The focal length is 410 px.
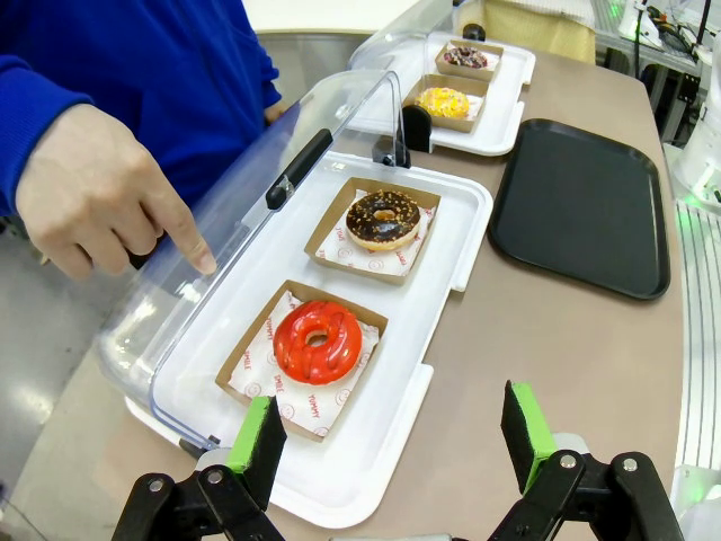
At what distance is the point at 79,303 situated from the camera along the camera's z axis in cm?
173.4

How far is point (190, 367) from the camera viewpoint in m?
0.439

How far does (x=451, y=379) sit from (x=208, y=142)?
0.449 m

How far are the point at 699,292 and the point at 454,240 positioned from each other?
0.494m

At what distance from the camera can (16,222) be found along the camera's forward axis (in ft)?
6.725

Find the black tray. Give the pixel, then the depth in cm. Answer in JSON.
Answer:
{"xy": [580, 205], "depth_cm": 53.4}

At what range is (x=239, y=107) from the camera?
1.809ft

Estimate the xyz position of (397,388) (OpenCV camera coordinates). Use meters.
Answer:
(0.037, 0.112, 0.400)

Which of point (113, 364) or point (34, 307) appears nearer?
point (113, 364)

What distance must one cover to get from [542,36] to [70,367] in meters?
2.233

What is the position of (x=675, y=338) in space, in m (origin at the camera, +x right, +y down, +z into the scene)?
(0.390, 0.077, 0.396)

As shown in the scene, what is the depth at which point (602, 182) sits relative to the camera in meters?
0.563

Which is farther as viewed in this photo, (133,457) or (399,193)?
(399,193)

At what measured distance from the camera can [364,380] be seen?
410 mm

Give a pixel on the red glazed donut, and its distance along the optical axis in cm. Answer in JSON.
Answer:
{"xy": [318, 342], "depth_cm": 42.2}

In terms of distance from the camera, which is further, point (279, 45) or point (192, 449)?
point (279, 45)

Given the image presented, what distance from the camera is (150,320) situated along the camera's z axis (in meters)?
0.275

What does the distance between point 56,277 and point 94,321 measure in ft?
1.732

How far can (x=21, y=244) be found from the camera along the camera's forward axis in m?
2.085
